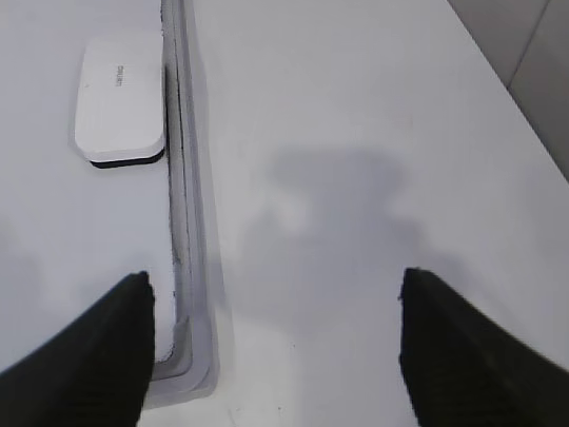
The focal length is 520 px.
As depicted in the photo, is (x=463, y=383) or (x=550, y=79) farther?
(x=550, y=79)

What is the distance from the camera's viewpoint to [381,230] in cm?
35.0

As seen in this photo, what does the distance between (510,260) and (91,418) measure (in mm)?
311

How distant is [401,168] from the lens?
38.2cm

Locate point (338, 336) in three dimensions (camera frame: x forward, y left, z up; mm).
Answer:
(308, -32, -72)

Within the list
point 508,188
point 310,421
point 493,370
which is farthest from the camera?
point 508,188

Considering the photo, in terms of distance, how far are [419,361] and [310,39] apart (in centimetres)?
40.3

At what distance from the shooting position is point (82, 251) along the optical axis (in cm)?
32.9

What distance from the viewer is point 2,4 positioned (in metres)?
0.482

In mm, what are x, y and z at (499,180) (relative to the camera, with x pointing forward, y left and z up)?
(377, -156, 24)

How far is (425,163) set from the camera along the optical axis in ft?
1.260

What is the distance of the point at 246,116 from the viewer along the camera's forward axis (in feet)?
1.336

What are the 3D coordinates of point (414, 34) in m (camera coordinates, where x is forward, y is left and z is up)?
(0.471, -0.119, 0.164)

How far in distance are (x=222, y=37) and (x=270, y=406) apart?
0.321m

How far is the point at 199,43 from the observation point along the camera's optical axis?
45.7cm

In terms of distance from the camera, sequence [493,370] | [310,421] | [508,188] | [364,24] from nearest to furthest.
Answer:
1. [493,370]
2. [310,421]
3. [508,188]
4. [364,24]

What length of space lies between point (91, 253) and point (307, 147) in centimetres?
17.0

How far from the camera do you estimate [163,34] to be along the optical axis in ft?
1.510

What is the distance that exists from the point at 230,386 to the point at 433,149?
0.745 ft

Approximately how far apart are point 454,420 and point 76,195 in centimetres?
31.6

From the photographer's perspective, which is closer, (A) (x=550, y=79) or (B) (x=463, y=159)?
(B) (x=463, y=159)

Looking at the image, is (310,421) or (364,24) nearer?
(310,421)

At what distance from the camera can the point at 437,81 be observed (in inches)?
17.10
